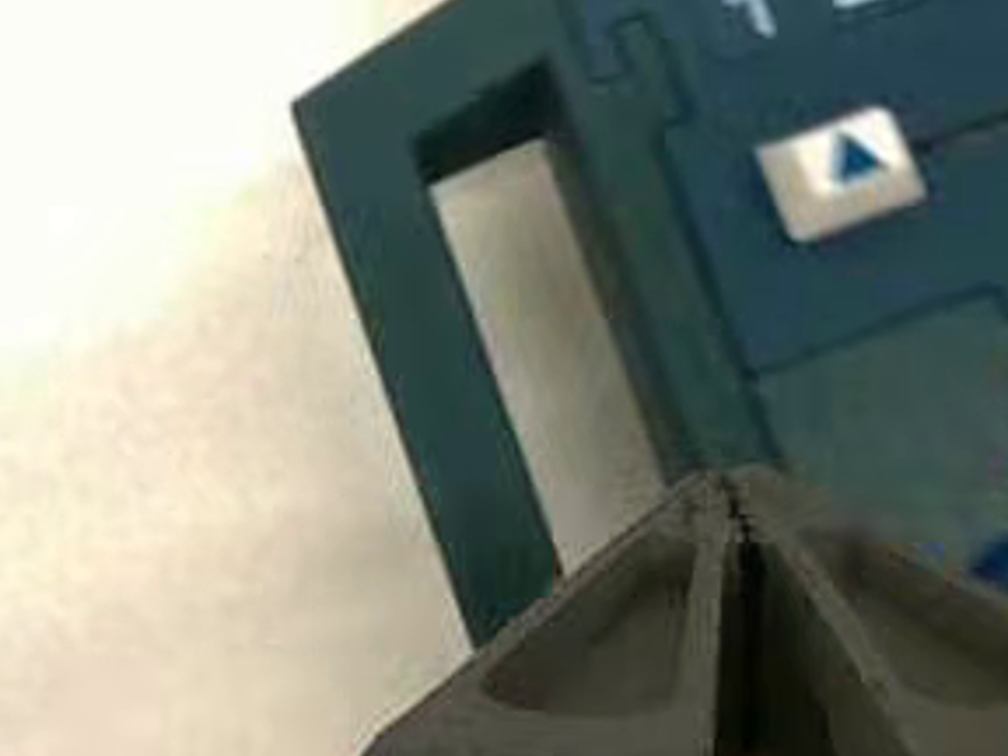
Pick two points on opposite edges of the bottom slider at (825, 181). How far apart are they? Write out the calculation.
True size ≈ 1.9 cm
Edge pixels: (776, 201), (909, 149)
Size in pixels = √((909 − 776)² + (201 − 149)²) = 143 px
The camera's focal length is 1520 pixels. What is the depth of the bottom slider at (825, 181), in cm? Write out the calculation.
Distance from the camera = focal length × true size / size in pixels = 1520 × 1.9 / 143 = 20.2 cm
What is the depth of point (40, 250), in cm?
29.6
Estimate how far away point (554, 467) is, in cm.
29.1
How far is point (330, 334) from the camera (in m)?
0.29
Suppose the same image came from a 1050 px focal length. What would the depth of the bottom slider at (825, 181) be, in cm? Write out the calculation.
Distance from the camera = focal length × true size / size in pixels = 1050 × 1.9 / 143 = 14.0 cm
